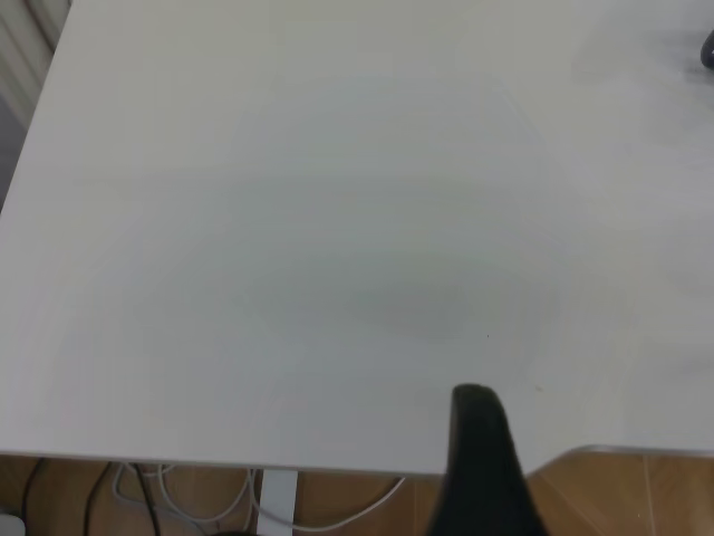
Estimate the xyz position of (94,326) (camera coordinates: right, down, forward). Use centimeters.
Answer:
(-20.1, 3.8, 51.2)

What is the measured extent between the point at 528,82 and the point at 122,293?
14.98 inches

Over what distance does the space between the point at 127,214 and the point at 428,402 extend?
1.591 ft

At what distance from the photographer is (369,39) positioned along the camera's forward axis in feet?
2.042

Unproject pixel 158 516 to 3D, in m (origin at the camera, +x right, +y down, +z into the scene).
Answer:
(-0.423, 0.496, 1.420)

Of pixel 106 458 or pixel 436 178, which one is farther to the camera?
pixel 436 178

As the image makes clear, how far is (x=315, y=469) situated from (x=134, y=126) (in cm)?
33.0

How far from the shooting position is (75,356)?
0.502m

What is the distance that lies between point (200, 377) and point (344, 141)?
0.749ft

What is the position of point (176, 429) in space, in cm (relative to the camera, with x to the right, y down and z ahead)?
(-13.1, 10.7, 47.8)

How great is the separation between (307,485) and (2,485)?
65.8 cm

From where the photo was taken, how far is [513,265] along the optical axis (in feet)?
1.715

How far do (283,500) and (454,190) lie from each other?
3.296ft

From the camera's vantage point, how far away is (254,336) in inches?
19.85

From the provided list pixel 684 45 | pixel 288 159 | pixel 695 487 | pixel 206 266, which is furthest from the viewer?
pixel 695 487

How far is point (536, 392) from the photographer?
481 millimetres

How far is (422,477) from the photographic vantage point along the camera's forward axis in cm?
9.4

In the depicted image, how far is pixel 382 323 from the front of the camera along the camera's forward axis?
19.92 inches

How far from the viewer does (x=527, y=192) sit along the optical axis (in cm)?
54.9

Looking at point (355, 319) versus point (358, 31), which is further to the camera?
point (358, 31)

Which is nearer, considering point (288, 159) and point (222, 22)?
point (288, 159)

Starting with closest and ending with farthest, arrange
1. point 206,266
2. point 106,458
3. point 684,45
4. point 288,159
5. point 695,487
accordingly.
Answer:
1. point 106,458
2. point 206,266
3. point 288,159
4. point 684,45
5. point 695,487

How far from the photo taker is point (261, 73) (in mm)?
610
